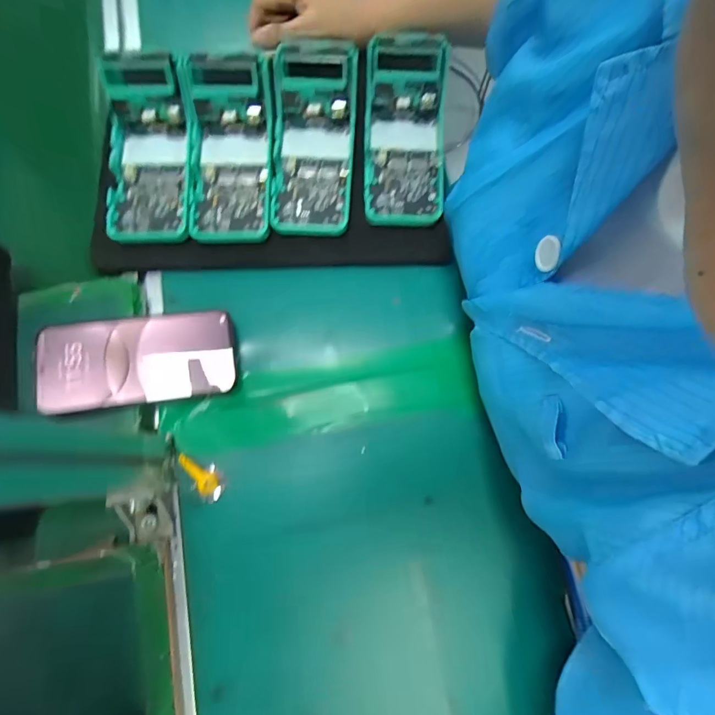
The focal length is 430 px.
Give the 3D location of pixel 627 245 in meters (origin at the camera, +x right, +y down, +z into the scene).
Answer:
(0.134, -0.056, 0.215)

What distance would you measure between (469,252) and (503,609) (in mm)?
353

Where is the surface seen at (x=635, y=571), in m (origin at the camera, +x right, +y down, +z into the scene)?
(0.121, 0.093, 0.188)

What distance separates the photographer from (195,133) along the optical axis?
1.374 feet

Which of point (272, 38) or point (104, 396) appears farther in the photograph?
point (272, 38)

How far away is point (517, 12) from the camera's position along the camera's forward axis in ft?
0.885

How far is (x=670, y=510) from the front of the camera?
0.597 feet

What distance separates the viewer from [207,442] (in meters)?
0.382

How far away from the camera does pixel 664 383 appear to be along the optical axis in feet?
0.598

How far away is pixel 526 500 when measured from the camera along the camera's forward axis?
30.1 cm

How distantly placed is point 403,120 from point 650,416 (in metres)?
0.383

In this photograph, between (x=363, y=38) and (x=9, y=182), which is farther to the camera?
(x=9, y=182)

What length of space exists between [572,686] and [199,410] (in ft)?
1.116

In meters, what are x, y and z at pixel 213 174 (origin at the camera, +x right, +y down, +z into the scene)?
(-0.141, -0.180, 0.424)

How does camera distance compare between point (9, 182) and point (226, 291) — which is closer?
point (226, 291)

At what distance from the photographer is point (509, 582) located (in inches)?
17.31

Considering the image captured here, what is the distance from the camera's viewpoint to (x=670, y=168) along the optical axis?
18.9cm

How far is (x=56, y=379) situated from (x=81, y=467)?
15.7cm

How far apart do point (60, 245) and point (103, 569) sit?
1.344 meters

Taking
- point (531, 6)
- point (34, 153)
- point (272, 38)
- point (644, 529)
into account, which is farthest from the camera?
point (34, 153)

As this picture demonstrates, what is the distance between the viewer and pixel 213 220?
1.363 ft

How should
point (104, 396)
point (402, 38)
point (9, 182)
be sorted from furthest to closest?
point (9, 182)
point (402, 38)
point (104, 396)

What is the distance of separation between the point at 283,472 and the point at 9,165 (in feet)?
5.203
